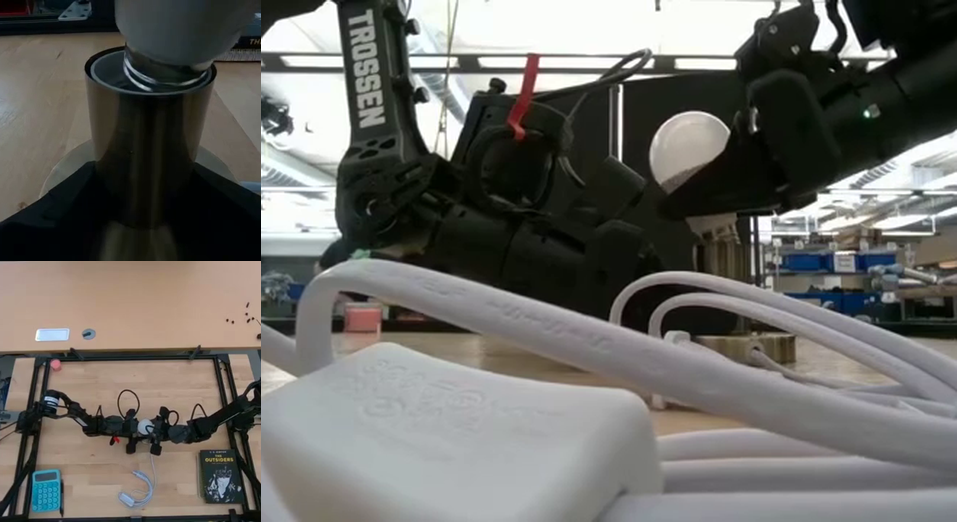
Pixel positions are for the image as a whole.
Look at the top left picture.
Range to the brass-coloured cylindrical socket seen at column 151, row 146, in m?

That's 0.076 meters.

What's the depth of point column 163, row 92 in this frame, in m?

The camera is 0.072 meters from point column 163, row 92.

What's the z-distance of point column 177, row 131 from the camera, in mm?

The camera is 75 millimeters from point column 177, row 131.

